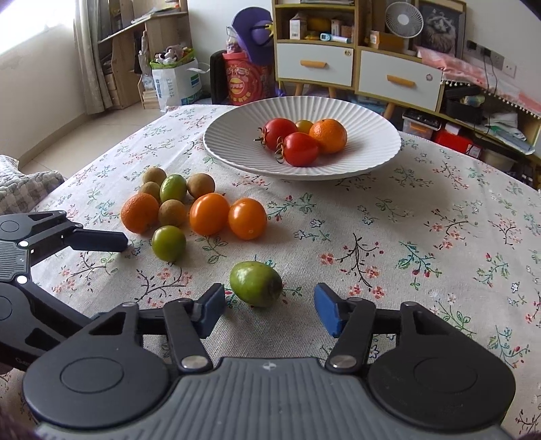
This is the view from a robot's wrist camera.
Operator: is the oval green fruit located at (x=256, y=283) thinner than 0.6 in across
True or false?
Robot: False.
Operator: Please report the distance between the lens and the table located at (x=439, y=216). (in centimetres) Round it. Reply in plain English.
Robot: The table located at (x=439, y=216) is at a depth of 20 cm.
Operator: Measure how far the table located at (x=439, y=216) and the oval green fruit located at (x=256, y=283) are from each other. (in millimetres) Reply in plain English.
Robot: The direct distance between the table located at (x=439, y=216) and the oval green fruit located at (x=256, y=283) works out to 189 mm.
